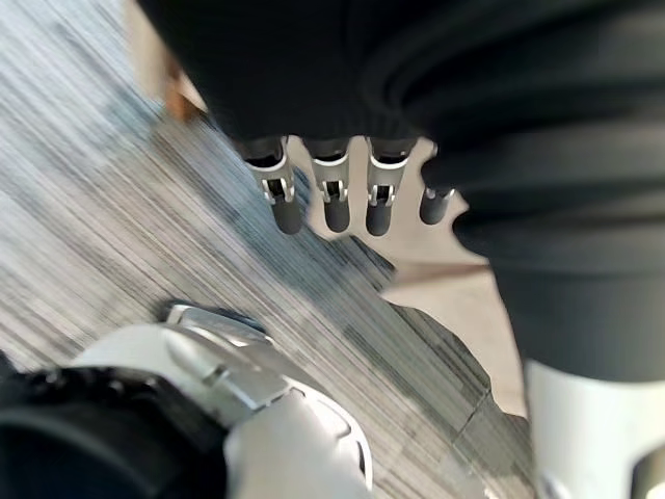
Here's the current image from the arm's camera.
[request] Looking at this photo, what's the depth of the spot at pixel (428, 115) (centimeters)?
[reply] approx. 6.1 cm
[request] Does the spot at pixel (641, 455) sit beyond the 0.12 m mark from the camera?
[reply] no
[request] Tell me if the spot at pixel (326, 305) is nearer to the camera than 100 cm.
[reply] yes
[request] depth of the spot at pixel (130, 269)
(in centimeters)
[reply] approx. 49.2 cm
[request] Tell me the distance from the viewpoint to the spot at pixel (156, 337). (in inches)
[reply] approx. 5.3 in
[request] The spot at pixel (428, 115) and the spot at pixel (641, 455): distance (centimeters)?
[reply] approx. 8.8 cm
